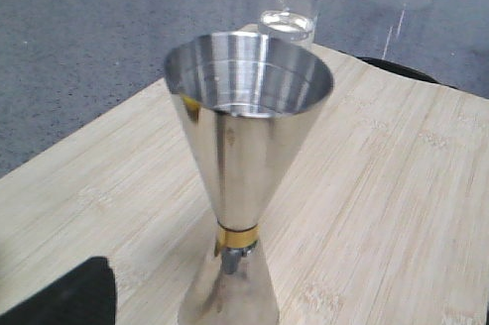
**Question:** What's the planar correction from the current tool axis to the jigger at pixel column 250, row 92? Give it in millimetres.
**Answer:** 17 left and 36 up

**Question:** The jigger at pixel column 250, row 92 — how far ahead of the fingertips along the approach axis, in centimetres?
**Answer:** 5.6

